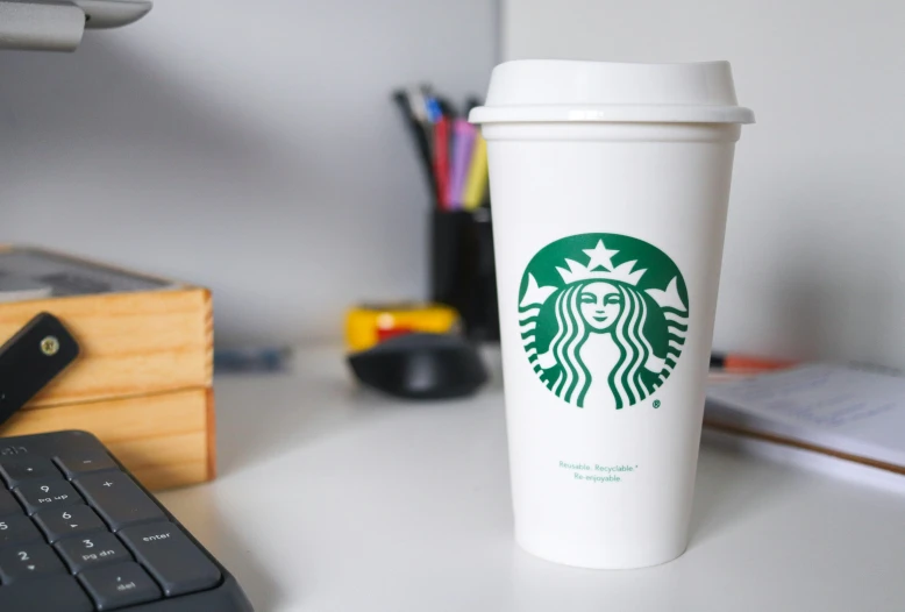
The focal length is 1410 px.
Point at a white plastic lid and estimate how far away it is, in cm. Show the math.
Position in the image: (611, 92)
Edges: (487, 92), (753, 113)
Span in the image = sqrt((753 - 487)^2 + (113 - 92)^2) = 267 px
True span: about 9.1 cm
Depth = focal length * true span / span in the image = 1410 * 9.1 / 267 = 48.1 cm
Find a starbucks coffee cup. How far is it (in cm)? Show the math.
Position in the image: (606, 294)
Edges: (599, 567), (613, 64)
Span in the image = sqrt((613 - 599)^2 + (567 - 64)^2) = 503 px
True span: about 17.8 cm
Depth = focal length * true span / span in the image = 1410 * 17.8 / 503 = 49.9 cm
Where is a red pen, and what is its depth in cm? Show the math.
Position in the image: (441, 161)
Edges: (441, 116), (442, 210)
Span in the image = sqrt((442 - 441)^2 + (210 - 116)^2) = 94 px
True span: about 5.8 cm
Depth = focal length * true span / span in the image = 1410 * 5.8 / 94 = 87.0 cm
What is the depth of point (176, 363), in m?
0.589
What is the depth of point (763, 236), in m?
0.739
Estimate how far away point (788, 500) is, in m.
0.580
